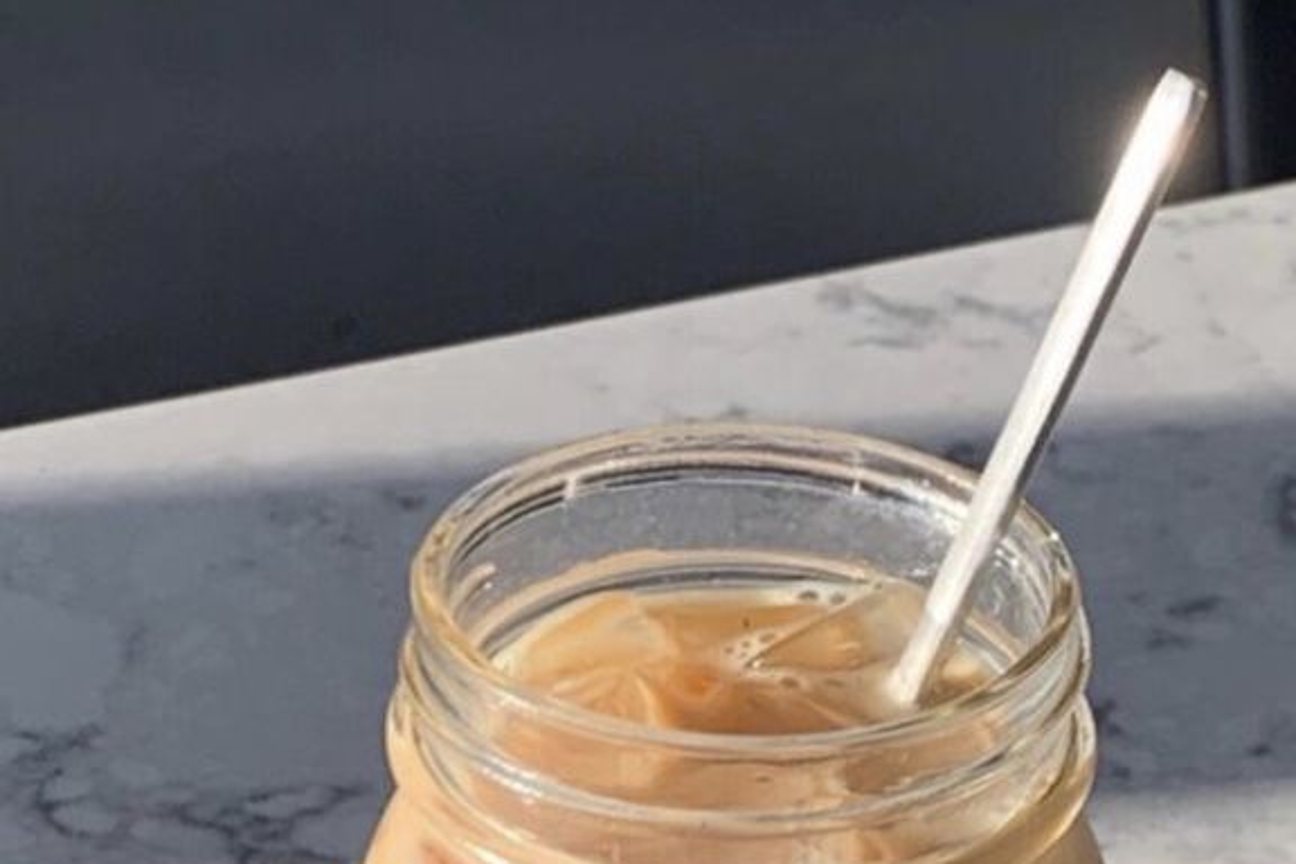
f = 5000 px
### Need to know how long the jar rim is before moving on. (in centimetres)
7.0 centimetres.

